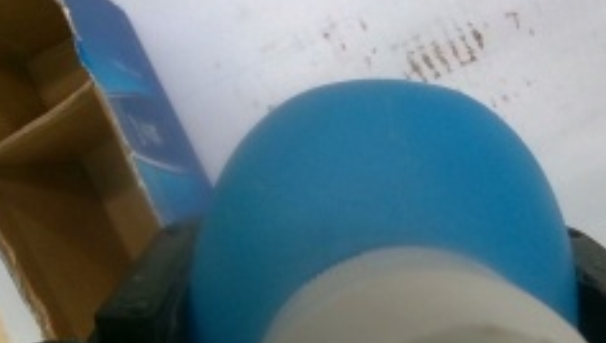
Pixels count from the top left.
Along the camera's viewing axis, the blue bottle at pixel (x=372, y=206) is 74 millimeters out.
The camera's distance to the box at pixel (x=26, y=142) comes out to 335 millimeters.
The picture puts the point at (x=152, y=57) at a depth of 477 millimeters.
